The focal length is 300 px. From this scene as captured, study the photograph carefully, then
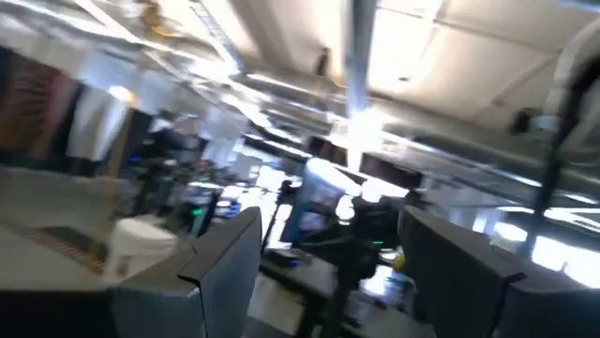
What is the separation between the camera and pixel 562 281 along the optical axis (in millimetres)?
56

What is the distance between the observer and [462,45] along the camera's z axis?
2.747m

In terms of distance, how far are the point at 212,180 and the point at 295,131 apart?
4.943 feet

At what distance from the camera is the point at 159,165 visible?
422.8 cm

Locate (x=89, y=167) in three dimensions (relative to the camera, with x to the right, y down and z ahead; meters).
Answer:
(-2.909, -0.062, 4.115)

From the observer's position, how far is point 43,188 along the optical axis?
12.744ft

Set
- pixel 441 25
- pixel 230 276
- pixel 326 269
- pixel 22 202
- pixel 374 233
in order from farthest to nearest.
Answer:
pixel 22 202 > pixel 441 25 > pixel 326 269 > pixel 374 233 > pixel 230 276

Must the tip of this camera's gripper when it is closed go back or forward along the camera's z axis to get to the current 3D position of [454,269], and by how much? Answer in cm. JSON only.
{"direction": "back", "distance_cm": 3.7}

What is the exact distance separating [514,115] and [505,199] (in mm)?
1483

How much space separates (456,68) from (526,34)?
688mm

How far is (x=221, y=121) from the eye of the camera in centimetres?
473.5

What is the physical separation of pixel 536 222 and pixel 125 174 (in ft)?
14.956

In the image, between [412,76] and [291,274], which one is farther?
[412,76]

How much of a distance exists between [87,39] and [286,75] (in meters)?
2.927

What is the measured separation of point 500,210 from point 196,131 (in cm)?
462.9

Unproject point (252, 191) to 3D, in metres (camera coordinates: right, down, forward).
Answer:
(-0.747, 0.285, 4.584)

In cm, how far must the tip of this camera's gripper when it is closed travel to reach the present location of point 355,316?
134.6

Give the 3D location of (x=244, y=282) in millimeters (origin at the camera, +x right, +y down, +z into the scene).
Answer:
(-16, 31, 85)

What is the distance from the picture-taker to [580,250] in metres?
3.178

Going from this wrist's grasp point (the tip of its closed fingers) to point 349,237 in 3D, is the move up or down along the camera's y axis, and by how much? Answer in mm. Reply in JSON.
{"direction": "down", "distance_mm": 96}

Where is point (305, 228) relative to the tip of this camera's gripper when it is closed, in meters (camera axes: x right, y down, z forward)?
(0.004, 0.264, 1.416)

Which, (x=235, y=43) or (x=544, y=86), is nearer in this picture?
(x=544, y=86)

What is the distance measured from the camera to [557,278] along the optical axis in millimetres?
58

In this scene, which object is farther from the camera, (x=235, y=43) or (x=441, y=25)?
(x=235, y=43)

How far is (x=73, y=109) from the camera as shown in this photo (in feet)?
13.048

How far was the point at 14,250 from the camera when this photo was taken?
8.276 feet

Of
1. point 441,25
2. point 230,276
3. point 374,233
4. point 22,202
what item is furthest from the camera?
point 22,202
